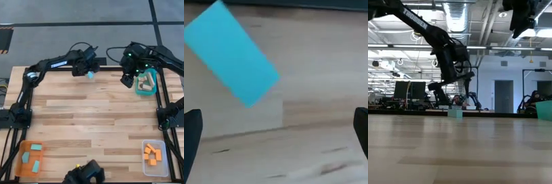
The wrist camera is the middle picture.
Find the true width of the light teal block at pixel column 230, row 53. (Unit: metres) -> About 0.030 m across.
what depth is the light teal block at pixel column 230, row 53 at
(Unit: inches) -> It's roughly 5.1 in from the lens.
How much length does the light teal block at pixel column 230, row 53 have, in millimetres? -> I'd say 62 mm.
